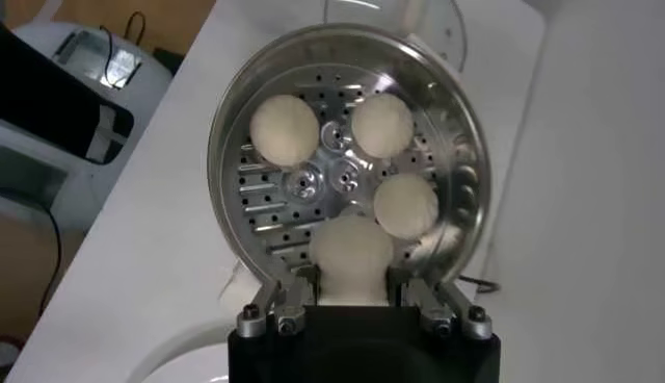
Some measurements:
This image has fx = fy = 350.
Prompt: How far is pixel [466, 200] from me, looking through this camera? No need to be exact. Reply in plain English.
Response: Looking through the camera, pixel [466, 200] is about 40 centimetres away.

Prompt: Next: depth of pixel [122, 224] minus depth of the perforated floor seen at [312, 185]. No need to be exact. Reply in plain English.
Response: The extra depth of pixel [122, 224] over the perforated floor seen at [312, 185] is 8 centimetres.

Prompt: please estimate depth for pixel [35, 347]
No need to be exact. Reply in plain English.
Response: The distance from the camera to pixel [35, 347] is 43 centimetres.

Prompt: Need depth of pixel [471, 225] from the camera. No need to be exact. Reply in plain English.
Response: From the lens, pixel [471, 225] is about 38 centimetres away.

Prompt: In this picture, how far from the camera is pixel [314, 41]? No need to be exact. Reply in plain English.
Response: In this image, the depth of pixel [314, 41] is roughly 36 centimetres.

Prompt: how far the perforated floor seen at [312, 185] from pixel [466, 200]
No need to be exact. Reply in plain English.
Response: The perforated floor seen at [312, 185] and pixel [466, 200] sit about 18 centimetres from each other.

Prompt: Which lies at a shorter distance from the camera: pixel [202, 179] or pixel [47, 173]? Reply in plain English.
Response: The nearer to the camera, of pixel [202, 179] and pixel [47, 173], is pixel [202, 179].

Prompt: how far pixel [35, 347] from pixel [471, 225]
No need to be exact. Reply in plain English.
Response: Between pixel [35, 347] and pixel [471, 225], the distance is 55 centimetres.

